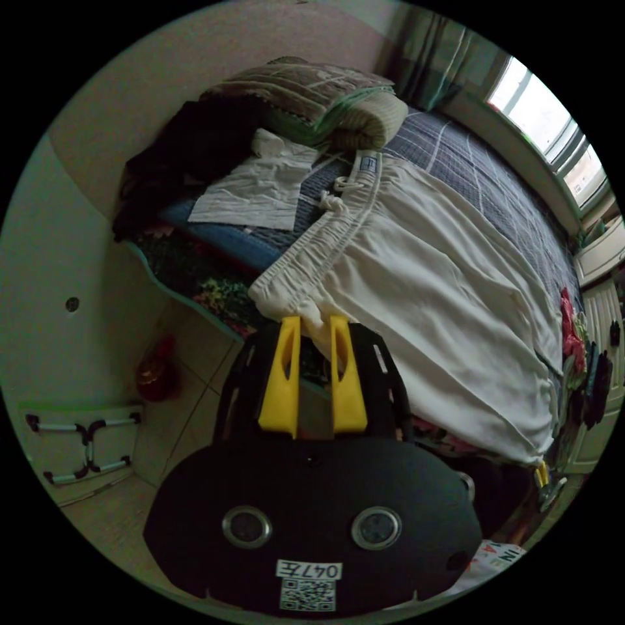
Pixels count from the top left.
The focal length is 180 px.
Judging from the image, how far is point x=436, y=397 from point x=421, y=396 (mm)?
27

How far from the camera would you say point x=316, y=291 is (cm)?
18.9

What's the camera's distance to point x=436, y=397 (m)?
0.184

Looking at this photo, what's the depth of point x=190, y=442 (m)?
0.607

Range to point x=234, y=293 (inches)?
8.3

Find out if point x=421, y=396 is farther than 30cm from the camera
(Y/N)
N

